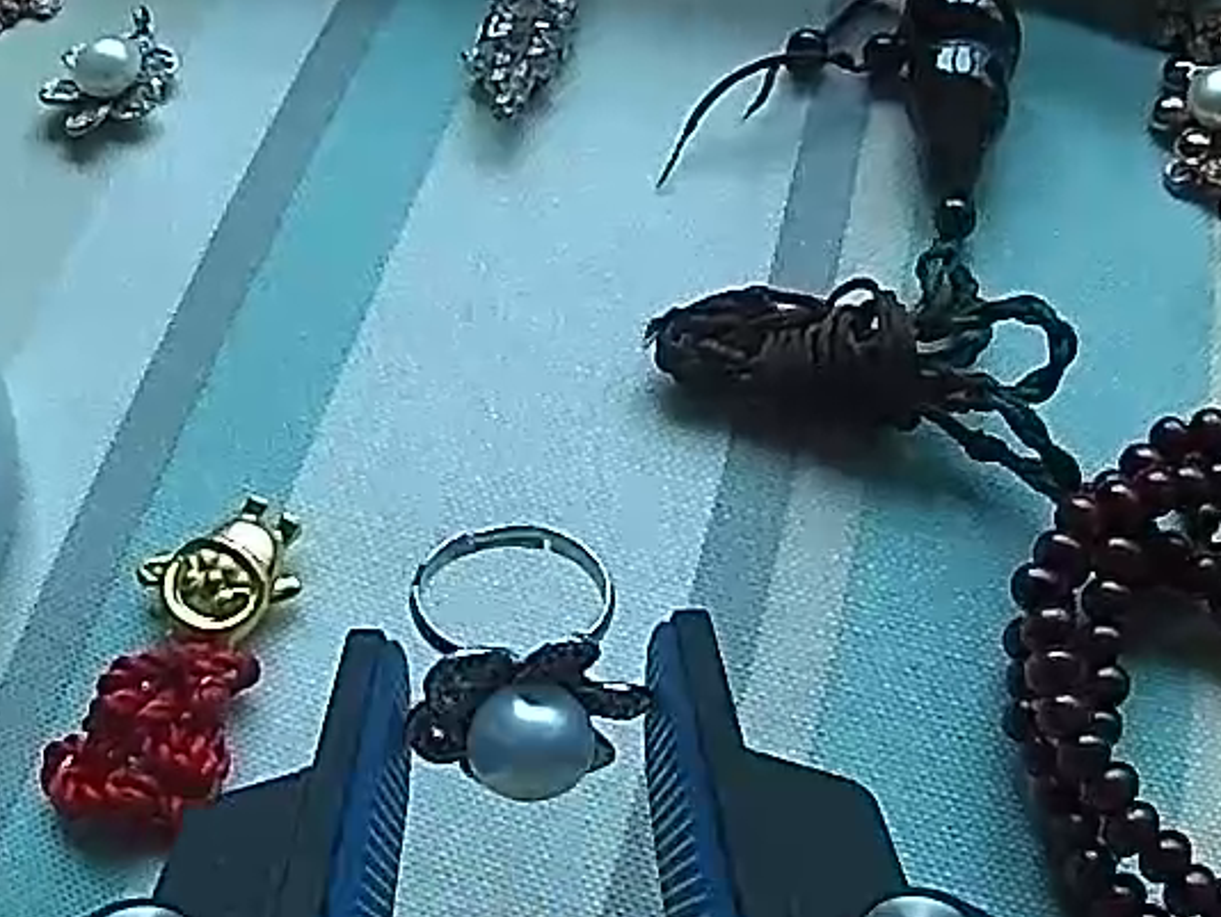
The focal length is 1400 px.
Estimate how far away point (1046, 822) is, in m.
0.130
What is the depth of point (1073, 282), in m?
0.174
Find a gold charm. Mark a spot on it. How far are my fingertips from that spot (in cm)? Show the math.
Where the fingertips would meet: pixel (542, 711), depth ≈ 12.9 cm
Gold charm: pixel (213, 584), depth ≈ 15.6 cm
Forward = object depth − fingertip depth = 15.6 − 12.9 = 2.7 cm
Right of the fingertips ≈ -3.7 cm
Down from the fingertips ≈ -0.7 cm
Total distance = √(forward² + right² + down²) = √(2.7² + (-3.7)² + (-0.7)²) = 4.6 cm
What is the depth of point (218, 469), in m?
0.170
